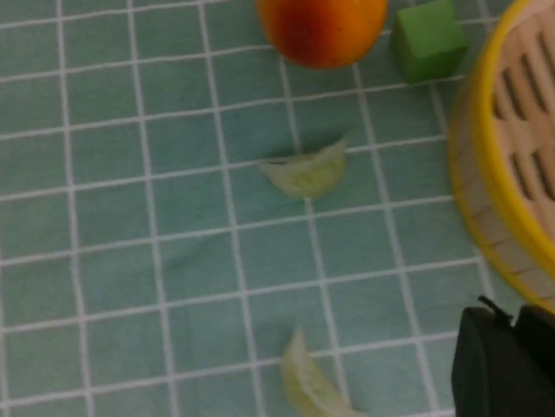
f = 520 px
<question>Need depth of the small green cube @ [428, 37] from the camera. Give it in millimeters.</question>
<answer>321 mm.</answer>
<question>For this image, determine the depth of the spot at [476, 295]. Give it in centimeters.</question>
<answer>30.4 cm.</answer>
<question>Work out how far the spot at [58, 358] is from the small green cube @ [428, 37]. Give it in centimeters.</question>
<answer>29.2 cm.</answer>
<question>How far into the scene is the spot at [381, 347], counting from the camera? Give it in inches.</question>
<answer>11.7 in.</answer>
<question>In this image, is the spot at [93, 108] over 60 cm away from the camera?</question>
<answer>No.</answer>
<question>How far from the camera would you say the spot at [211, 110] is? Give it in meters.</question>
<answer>0.347 m.</answer>
